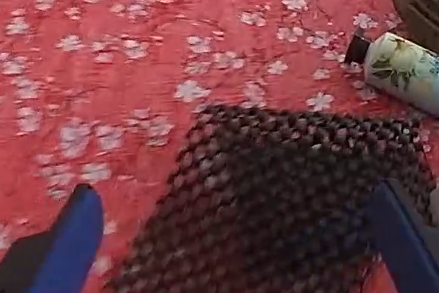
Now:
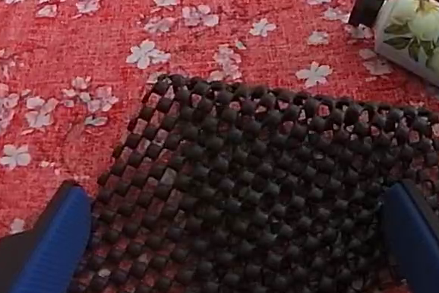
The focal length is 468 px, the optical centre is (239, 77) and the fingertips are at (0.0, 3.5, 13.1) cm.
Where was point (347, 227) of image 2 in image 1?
[356, 209]
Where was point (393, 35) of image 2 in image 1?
[378, 68]
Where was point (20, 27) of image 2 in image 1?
[82, 71]
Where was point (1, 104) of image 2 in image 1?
[76, 132]
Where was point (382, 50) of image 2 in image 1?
[370, 80]
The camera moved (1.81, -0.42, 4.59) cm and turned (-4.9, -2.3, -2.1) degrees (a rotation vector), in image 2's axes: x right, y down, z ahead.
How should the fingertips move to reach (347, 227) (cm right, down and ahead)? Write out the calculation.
In image 1: (356, 209)
Lens distortion: noticeable, but triangulation still works here
With the camera's turn undone = (356, 209) rotated by (4.9, 2.3, 2.1) degrees = (369, 172)
Disparity in y = 172 - 227 = -55 px
Pixels from centre = 172 - 77 = 95 px
Depth = (focal length · move down - pixels from centre · move ahead) / disparity = (468 · (-0.42) - 95 · 4.59) / (-55) = (-196.56 - 436.05) / (-55) = -632.61 / (-55) = 11.5 cm
Right of the camera ≈ 2.8 cm
Down from the camera ≈ 3.9 cm
Offset = (right, down, depth) - fingertips = (2.8, 3.9, 11.5) - (0.0, 3.5, 13.1) = (2.8, 0.4, -1.6) cm
Is that point where the fingertips would close? maybe
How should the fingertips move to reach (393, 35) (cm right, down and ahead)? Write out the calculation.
In image 1: (378, 68)
Lens distortion: small
With the camera's turn undone = (378, 68) rotated by (4.9, 2.3, 2.1) degrees = (400, 33)
Disparity in x = 400 - 393 = 7 px, too small to triangulate
Estimated depth ≈ 13.9 cm
Right of the camera ≈ 4.8 cm
Down from the camera ≈ -1.3 cm
Offset = (right, down, depth) - fingertips = (4.8, -1.3, 13.9) - (0.0, 3.5, 13.1) = (4.8, -4.8, 0.8) cm
Is that point where the fingertips would close? no
